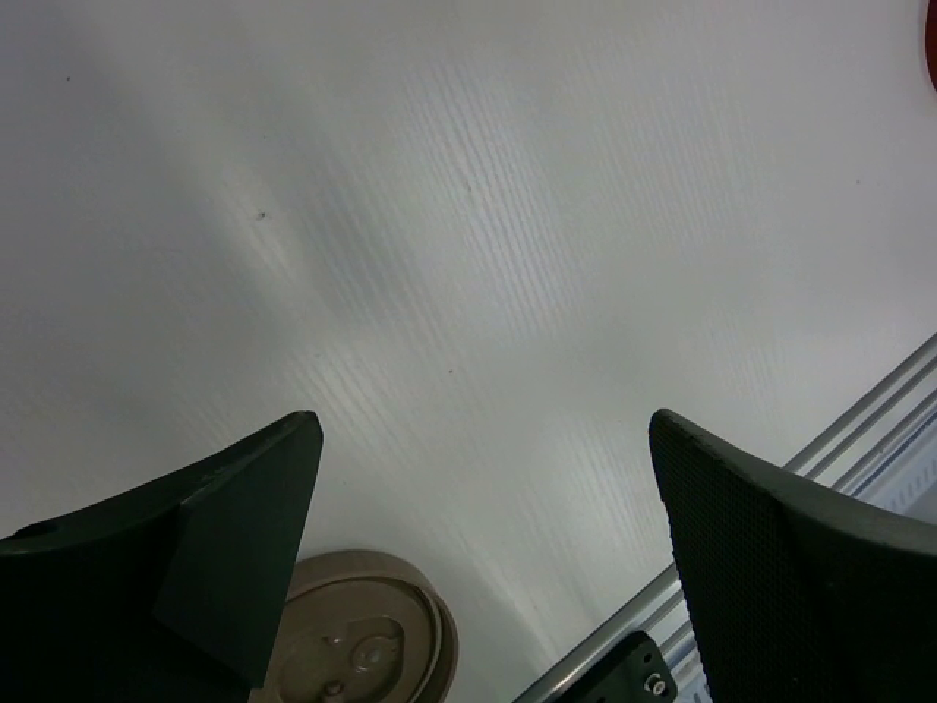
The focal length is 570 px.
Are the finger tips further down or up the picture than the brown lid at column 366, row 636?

up

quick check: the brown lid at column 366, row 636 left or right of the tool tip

left

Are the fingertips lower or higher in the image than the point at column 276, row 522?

higher

